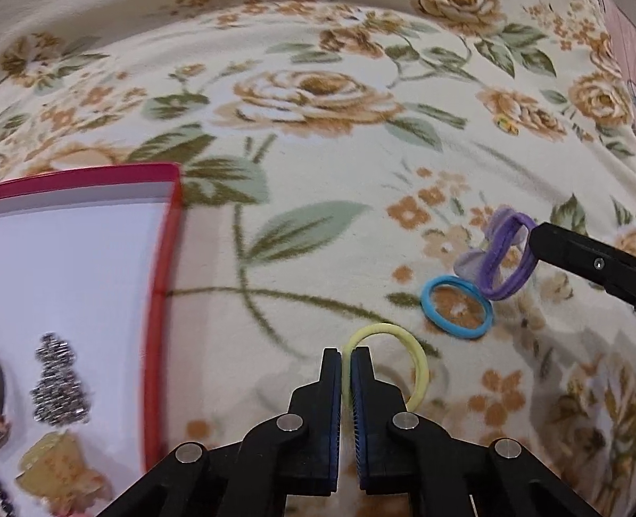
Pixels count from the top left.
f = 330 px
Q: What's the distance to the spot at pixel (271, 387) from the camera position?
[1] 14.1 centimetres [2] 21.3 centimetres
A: 1
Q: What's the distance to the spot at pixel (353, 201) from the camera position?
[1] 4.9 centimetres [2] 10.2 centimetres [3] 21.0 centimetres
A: 3
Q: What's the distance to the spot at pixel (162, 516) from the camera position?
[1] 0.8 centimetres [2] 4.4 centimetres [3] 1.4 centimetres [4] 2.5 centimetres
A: 2
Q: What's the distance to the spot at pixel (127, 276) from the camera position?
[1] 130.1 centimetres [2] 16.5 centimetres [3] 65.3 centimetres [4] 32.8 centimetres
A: 2
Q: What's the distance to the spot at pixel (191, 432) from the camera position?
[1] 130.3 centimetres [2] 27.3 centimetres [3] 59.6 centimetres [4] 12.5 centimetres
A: 4
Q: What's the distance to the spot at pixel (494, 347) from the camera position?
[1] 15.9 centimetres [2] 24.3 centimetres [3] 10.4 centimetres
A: 1
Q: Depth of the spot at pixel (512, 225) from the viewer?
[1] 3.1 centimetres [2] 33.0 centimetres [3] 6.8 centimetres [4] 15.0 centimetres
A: 4
